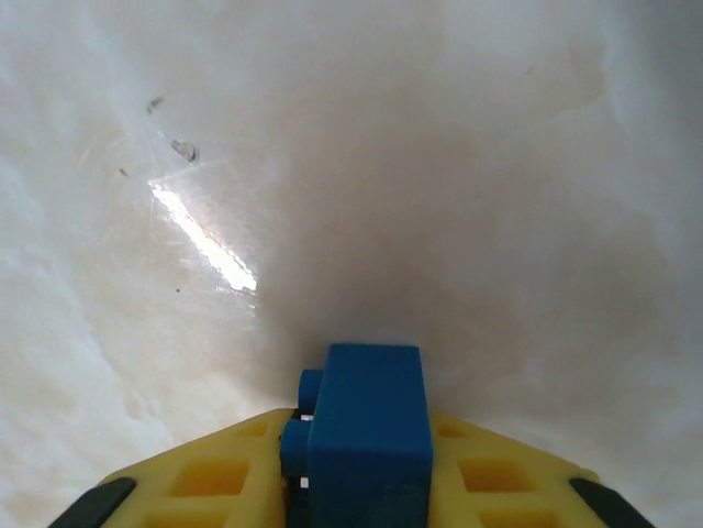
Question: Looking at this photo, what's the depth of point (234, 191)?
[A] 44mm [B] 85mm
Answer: B

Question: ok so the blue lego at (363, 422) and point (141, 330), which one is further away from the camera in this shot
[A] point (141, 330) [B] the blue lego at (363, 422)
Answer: A

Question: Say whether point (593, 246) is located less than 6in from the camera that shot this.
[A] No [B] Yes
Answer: B

